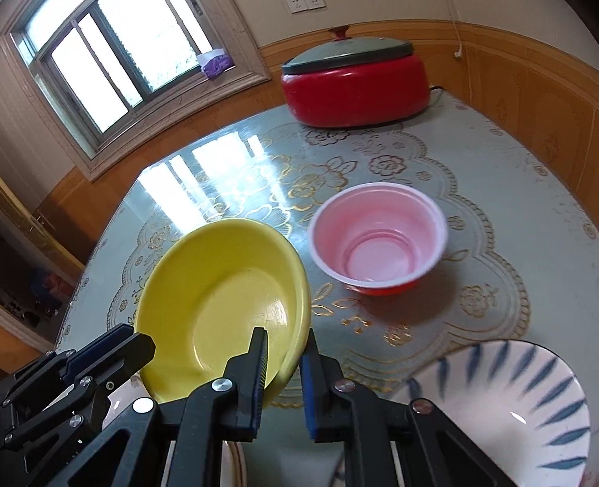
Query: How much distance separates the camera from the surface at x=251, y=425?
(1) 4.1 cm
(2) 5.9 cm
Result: (2) 5.9 cm
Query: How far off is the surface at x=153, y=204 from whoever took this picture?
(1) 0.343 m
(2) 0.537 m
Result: (2) 0.537 m
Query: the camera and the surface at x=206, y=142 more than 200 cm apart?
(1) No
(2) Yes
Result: (1) No
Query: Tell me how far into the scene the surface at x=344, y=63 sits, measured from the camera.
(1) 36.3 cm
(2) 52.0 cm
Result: (1) 36.3 cm
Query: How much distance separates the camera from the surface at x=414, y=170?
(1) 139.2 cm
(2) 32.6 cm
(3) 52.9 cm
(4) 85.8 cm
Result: (2) 32.6 cm
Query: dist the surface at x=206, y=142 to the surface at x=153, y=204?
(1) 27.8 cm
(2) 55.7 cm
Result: (1) 27.8 cm
